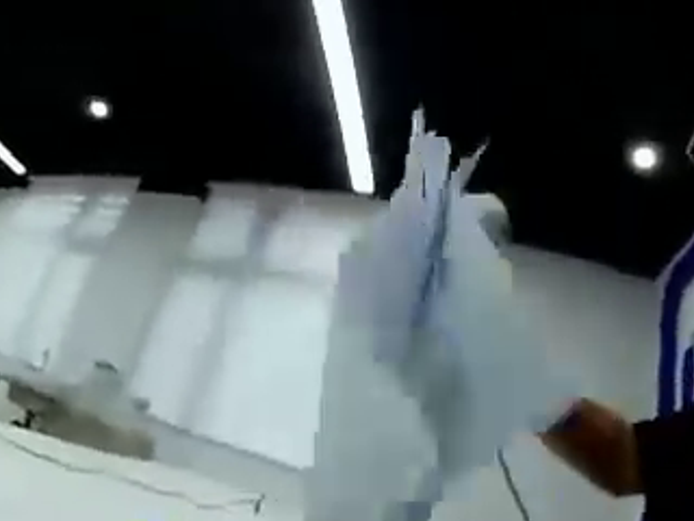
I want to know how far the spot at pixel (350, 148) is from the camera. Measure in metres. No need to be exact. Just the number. 2.5
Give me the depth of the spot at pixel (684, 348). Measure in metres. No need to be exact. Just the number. 1.9
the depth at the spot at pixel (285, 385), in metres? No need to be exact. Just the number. 2.6
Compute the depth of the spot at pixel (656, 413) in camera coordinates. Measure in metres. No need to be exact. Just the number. 2.1
